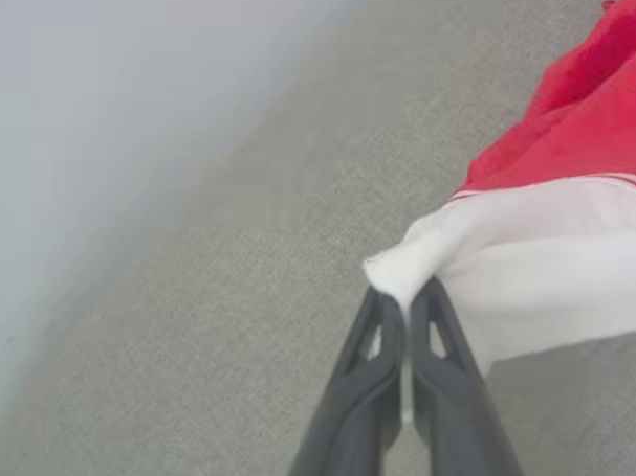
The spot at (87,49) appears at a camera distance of 18in.
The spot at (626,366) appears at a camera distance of 9in.
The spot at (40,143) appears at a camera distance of 19in.
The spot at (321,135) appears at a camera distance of 15in.
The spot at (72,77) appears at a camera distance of 19in.
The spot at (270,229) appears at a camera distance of 15in.
